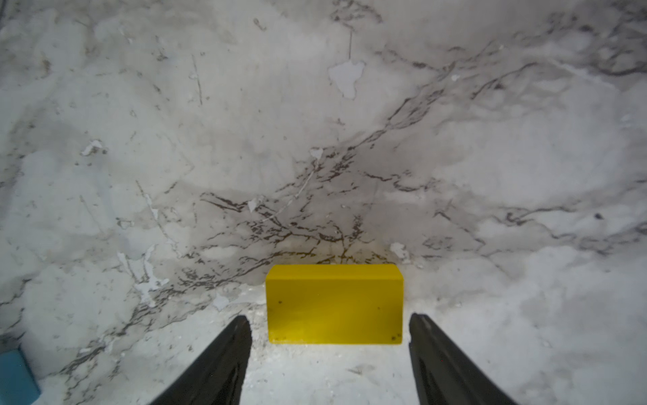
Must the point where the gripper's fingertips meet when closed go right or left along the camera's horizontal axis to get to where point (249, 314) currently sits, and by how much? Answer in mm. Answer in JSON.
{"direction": "left", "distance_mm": 40}

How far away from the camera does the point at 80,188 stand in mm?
113

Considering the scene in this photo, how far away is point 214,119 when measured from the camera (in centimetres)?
10.7

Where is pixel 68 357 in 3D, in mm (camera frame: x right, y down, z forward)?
(-140, 80, 124)

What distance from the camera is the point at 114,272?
117 millimetres

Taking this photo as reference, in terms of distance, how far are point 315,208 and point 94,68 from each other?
0.396 feet

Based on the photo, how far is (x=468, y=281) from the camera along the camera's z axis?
0.11m

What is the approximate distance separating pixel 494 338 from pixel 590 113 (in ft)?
0.35

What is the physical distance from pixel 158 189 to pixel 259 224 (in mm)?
52

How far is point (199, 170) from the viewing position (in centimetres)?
11.0

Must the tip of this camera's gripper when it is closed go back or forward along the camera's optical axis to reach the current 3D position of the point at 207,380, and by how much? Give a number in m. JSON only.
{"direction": "back", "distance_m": 0.029}

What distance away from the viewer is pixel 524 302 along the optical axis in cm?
11.1

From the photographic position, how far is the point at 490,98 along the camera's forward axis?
0.10 metres

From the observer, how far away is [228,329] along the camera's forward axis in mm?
85

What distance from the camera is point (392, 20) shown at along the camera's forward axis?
0.10 m

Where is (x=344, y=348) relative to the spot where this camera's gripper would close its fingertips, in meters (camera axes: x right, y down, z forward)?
(0.010, 0.021, 0.022)

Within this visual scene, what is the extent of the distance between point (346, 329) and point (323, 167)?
67mm

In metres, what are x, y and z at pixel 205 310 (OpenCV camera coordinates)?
(-0.062, 0.053, 0.118)

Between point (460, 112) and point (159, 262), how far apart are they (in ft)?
0.53

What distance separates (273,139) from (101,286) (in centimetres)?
11.6

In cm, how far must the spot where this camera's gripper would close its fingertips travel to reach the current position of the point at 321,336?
0.4

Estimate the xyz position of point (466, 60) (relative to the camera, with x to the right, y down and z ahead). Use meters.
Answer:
(0.063, -0.058, 0.100)
